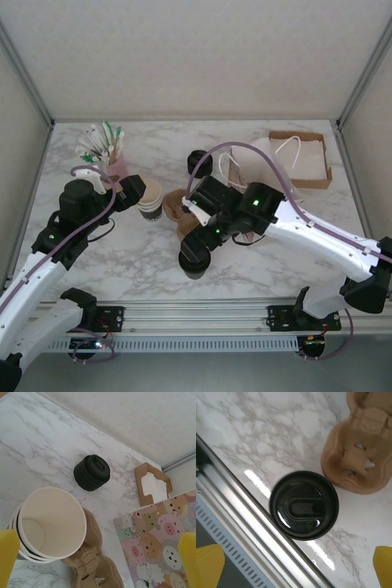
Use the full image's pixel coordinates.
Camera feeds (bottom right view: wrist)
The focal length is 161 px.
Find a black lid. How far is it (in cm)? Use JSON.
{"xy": [289, 494], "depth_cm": 19.3}
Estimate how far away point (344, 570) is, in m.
0.307
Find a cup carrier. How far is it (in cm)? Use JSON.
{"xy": [363, 449], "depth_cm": 27.2}
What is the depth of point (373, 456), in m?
0.269
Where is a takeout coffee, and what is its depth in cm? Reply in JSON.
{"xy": [303, 505], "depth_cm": 18.9}
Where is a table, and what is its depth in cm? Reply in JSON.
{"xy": [268, 428], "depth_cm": 31.5}
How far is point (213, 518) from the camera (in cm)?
35.3
